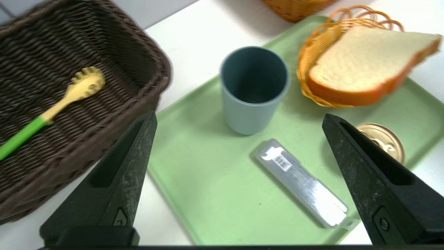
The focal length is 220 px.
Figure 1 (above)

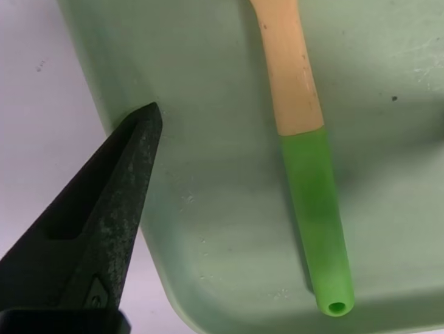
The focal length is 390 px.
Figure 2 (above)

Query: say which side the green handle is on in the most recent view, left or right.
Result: right
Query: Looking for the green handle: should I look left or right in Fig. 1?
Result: left
